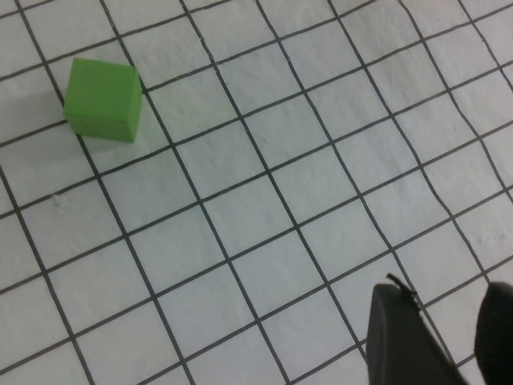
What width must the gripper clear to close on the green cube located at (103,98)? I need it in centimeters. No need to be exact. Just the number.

4

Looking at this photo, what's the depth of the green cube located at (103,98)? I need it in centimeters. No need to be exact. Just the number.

27

